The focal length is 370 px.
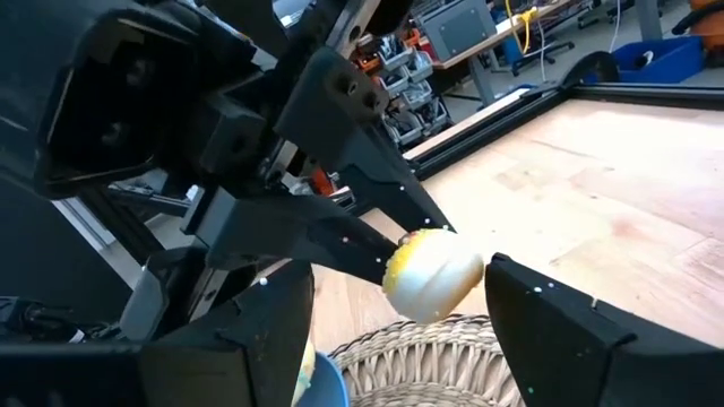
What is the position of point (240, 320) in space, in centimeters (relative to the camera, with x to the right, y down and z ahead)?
(-2.2, 2.0, 6.5)

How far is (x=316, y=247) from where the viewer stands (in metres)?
0.125

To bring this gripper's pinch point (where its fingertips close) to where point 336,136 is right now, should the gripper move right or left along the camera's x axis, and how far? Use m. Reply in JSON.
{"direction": "left", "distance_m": 0.020}

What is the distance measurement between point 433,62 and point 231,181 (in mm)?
2170

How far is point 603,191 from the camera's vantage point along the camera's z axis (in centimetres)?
36.3

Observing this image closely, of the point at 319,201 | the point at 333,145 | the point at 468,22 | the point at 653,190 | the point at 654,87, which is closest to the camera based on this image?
the point at 333,145

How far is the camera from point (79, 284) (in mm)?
2197

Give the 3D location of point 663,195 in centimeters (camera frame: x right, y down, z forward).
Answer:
(26.2, -1.1, 32.0)

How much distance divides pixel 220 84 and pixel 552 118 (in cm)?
56.9

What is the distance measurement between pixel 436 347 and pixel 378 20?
0.800ft

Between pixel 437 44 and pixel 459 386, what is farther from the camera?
pixel 437 44

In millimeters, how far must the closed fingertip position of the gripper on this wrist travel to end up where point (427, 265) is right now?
11

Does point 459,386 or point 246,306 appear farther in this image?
point 459,386

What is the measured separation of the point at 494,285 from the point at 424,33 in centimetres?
218.3

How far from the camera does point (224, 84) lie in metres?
0.121

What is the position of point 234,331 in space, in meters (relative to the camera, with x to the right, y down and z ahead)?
(-0.022, 0.021, 0.061)

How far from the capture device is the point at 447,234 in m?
0.107

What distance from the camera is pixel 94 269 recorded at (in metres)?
2.345

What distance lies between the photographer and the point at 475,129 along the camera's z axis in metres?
0.631

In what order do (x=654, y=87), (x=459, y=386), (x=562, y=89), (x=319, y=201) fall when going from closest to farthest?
1. (x=319, y=201)
2. (x=459, y=386)
3. (x=654, y=87)
4. (x=562, y=89)

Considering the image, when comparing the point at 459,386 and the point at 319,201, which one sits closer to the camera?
the point at 319,201

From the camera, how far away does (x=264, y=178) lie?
13.4cm

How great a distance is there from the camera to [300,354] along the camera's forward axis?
0.090 metres

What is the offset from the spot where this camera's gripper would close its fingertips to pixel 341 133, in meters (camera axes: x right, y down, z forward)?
(-0.018, -0.041, 0.006)

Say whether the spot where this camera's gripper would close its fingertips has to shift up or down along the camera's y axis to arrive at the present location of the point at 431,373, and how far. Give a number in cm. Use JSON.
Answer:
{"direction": "down", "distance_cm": 10.8}

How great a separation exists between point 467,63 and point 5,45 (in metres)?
2.534

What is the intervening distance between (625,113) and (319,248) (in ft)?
1.682
